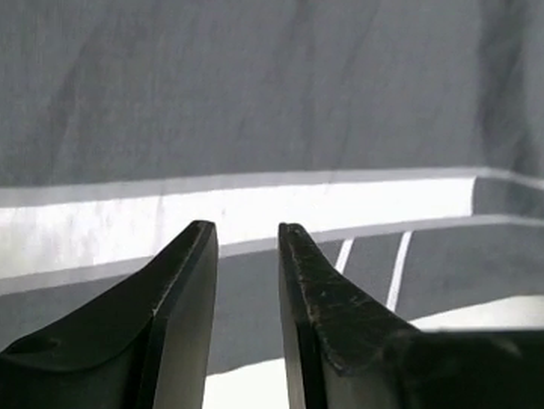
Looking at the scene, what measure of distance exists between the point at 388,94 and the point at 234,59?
10.0 cm

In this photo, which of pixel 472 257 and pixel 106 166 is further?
pixel 472 257

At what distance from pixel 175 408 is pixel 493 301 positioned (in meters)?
0.372

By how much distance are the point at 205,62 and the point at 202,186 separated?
5.3 cm

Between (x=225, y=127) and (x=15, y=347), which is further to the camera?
(x=225, y=127)

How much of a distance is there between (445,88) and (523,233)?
5.87 inches

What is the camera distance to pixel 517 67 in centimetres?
37.8

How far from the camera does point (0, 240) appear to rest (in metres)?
0.213

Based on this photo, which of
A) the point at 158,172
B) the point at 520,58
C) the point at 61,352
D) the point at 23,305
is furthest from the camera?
the point at 520,58

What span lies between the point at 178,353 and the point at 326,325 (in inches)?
1.37

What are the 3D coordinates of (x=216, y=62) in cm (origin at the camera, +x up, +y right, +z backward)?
(6.1, -2.4, -24.8)

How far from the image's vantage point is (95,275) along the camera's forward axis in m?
0.238

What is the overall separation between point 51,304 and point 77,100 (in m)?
0.079

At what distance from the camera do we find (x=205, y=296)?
151mm

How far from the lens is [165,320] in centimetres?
9.1

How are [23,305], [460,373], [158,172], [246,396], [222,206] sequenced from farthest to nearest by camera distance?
[246,396], [222,206], [158,172], [23,305], [460,373]

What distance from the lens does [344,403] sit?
4.9 cm

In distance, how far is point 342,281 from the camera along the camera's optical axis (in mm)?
102

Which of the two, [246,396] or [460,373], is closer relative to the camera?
[460,373]

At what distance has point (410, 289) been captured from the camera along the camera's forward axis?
36.8 centimetres

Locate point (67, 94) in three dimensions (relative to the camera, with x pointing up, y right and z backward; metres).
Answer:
(0.041, -0.076, -0.215)

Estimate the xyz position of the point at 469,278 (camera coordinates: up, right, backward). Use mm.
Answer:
(-49, 133, -403)

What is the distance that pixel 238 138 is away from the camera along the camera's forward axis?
0.265m
